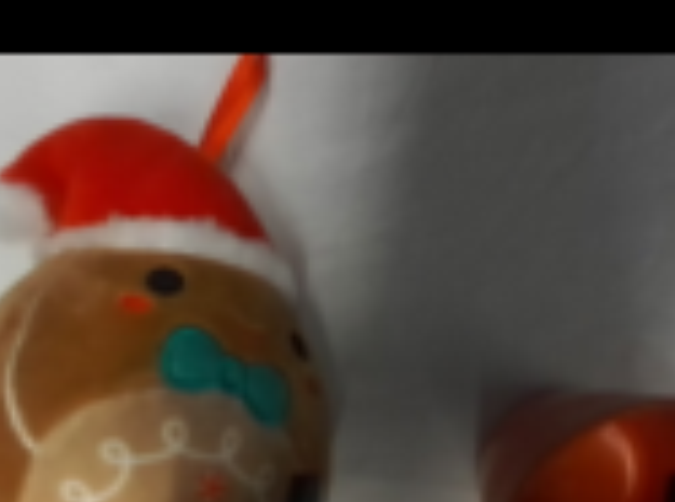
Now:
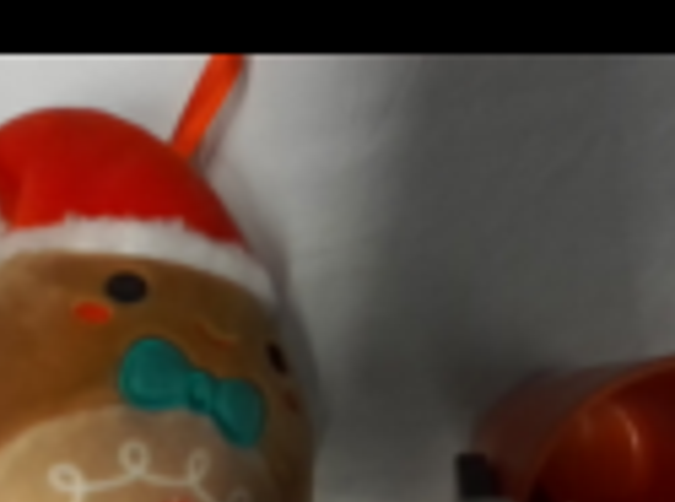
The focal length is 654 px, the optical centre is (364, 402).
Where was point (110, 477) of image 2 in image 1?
[154, 452]
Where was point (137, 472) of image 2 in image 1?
[177, 447]
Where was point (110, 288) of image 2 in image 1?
[151, 282]
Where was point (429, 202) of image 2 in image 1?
[438, 201]
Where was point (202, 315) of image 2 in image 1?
[232, 306]
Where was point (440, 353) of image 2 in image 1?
[448, 343]
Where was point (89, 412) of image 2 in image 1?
[134, 394]
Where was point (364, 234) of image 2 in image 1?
[377, 232]
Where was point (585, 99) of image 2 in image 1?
[585, 105]
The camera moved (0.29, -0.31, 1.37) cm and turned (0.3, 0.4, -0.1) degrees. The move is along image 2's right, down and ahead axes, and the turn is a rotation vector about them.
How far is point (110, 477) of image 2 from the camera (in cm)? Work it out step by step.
Same point in image 1: (154, 452)
Lens distortion: small
Corrected for the turn = (154, 452) rotated by (-0.3, -0.4, 0.1) degrees = (149, 455)
Disparity in x = 149 − 110 = 39 px
Pixels from centre = 149 − 364 = -215 px
Depth = (focal length × move right − pixels from centre × move ahead) ÷ disparity = (654 × 0.29 − (-215) × 1.37) ÷ 39 = (189.66 − (-294.55)) ÷ 39 = 484.21 ÷ 39 = 12.4 cm
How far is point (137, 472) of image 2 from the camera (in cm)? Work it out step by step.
Same point in image 1: (177, 447)
Lens distortion: small
Corrected for the turn = (177, 447) rotated by (-0.3, -0.4, 0.1) degrees = (172, 450)
Disparity in x = 172 − 137 = 35 px
Pixels from centre = 172 − 364 = -192 px
Depth = (focal length × move right − pixels from centre × move ahead) ÷ disparity = (654 × 0.29 − (-192) × 1.37) ÷ 35 = (189.66 − (-263.04)) ÷ 35 = 452.7 ÷ 35 = 12.9 cm
